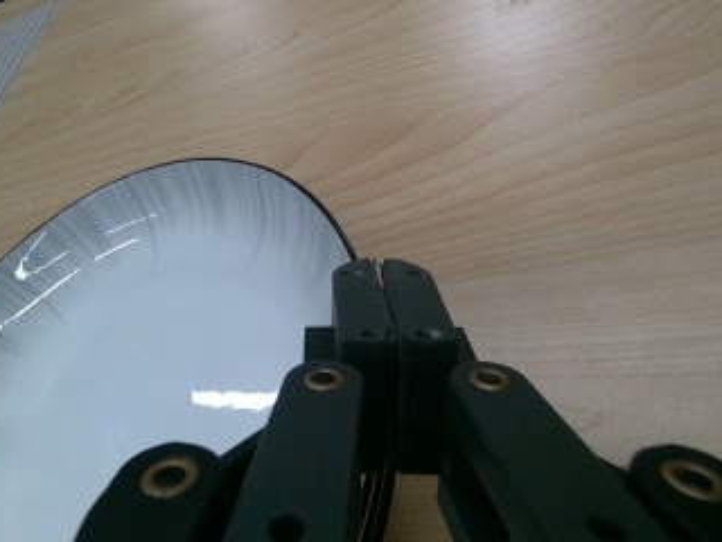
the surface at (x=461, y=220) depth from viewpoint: 18.5 cm
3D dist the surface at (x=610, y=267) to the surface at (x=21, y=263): 20.9 cm
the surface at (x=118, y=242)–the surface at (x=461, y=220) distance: 13.1 cm
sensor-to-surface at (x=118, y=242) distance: 18.5 cm
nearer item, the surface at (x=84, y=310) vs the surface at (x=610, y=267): the surface at (x=610, y=267)
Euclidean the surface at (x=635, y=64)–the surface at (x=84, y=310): 23.7 cm
